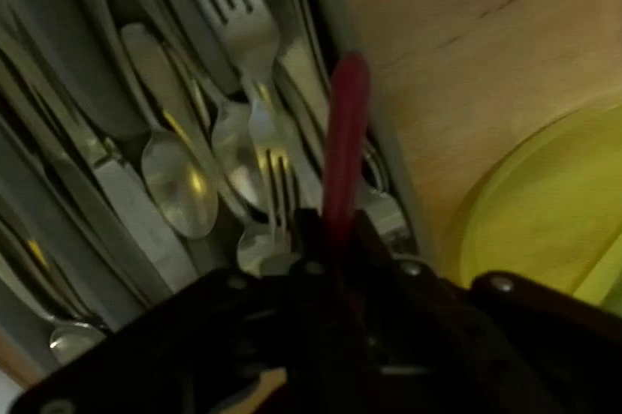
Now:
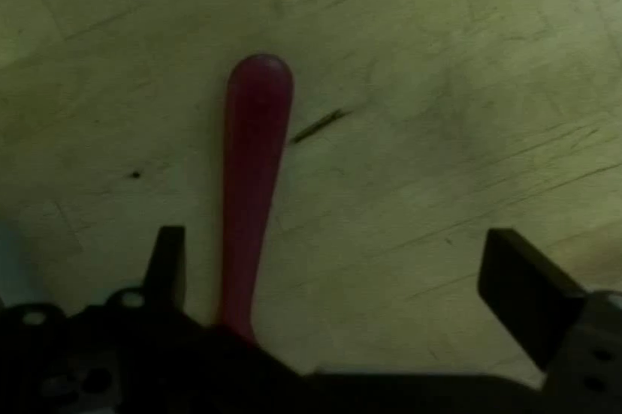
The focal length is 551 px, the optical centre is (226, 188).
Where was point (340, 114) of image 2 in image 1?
out of view
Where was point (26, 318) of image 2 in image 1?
on the gripper
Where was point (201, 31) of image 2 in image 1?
out of view
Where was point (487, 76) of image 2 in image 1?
out of view
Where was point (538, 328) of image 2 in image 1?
on the gripper
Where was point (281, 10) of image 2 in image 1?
out of view
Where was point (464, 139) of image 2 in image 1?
out of view
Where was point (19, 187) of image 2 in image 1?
out of view
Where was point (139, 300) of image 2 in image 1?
on the gripper
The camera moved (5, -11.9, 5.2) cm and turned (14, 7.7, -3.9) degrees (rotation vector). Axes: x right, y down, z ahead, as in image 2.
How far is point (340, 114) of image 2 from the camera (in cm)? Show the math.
Match in image 1: out of view, so can't triangulate
Estimated depth ~ 19.2 cm
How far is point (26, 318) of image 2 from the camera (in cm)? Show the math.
Match in image 1: it moves with the camera, so can't triangulate
Estimated depth ~ 10.6 cm
